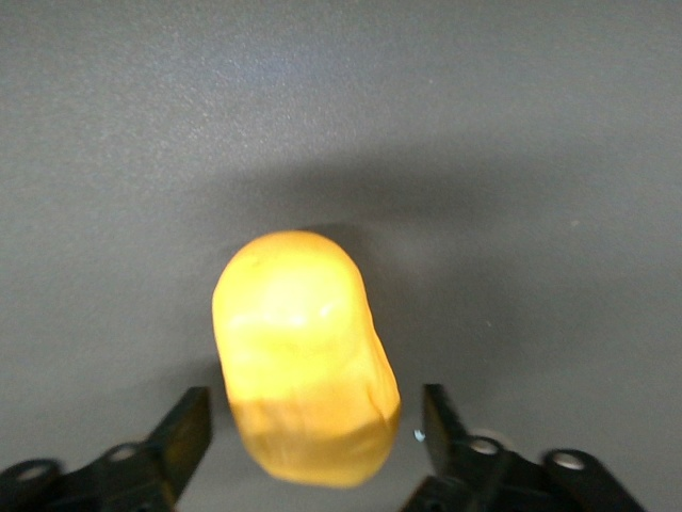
Point to the potato, then give the depth in mm. Don't guess: give null if it isn't shown.
(301, 357), 120 mm
